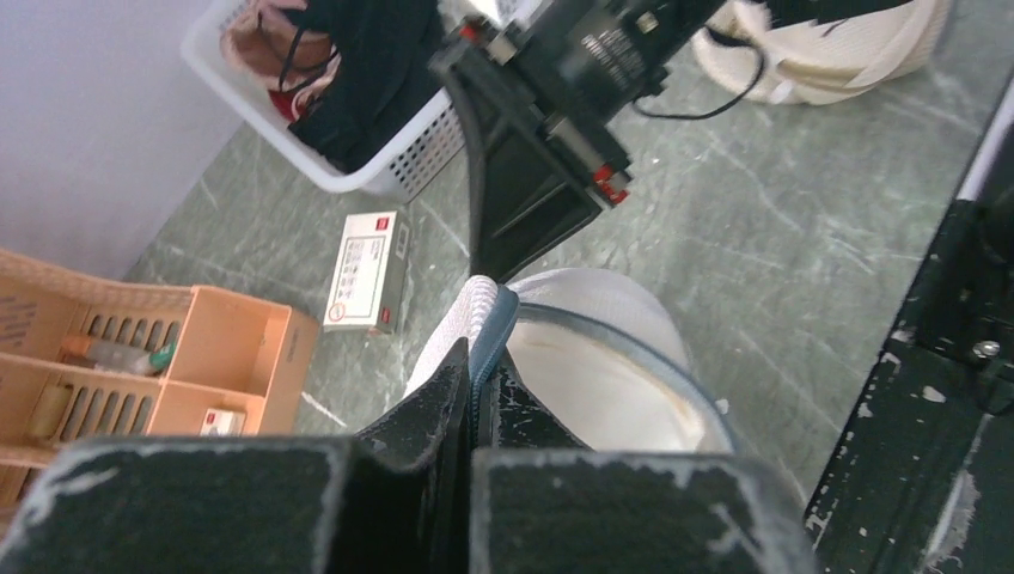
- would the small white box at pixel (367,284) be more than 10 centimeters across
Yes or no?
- no
